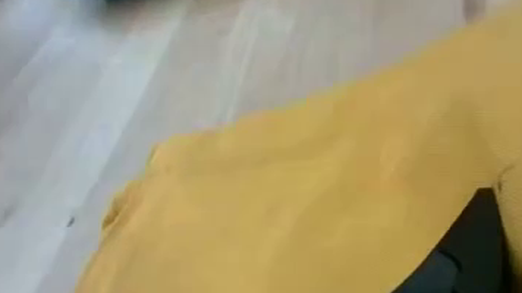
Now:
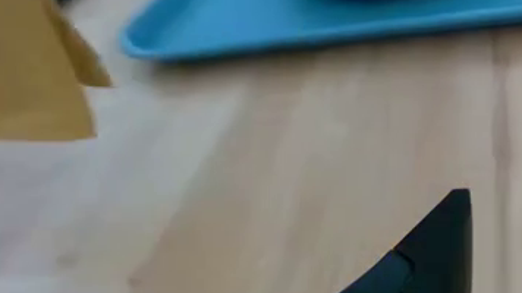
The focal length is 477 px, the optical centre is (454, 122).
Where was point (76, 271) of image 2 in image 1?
[16, 223]
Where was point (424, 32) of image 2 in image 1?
out of view
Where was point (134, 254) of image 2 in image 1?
[72, 195]
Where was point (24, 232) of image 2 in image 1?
out of view
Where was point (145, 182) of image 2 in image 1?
[87, 120]
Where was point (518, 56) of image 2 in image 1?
out of view
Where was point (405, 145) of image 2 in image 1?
[359, 25]
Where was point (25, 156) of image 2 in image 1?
out of view
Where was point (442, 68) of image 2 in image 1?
out of view
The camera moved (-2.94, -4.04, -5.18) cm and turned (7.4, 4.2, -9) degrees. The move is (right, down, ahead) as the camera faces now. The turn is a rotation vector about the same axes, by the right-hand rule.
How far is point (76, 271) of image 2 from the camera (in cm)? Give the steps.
Match in image 1: (16, 223)
Lens distortion: too large to triangulate
Estimated depth ~ 25.9 cm
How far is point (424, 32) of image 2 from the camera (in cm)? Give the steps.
Match in image 1: out of view, so can't triangulate
Estimated depth ~ 37.2 cm
